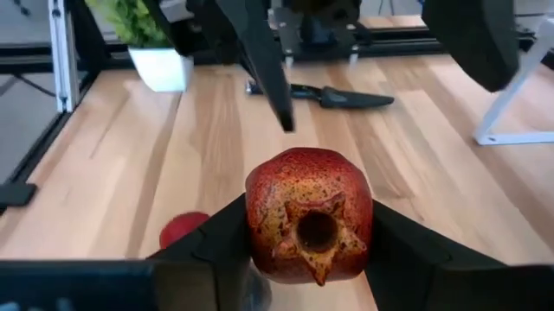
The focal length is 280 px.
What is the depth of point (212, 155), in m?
0.320
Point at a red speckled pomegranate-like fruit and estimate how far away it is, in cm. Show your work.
Pixel: (308, 194)
Opposite edges: (309, 148), (309, 282)
Size in pixels = 282 − 148 = 134 px
Real size ≈ 3.9 cm
Distance = focal length × real size / size in pixels = 280 × 3.9 / 134 = 8.1 cm
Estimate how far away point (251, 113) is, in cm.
37.3
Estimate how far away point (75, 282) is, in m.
0.036
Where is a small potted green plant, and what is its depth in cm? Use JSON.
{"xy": [164, 68], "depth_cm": 37.8}
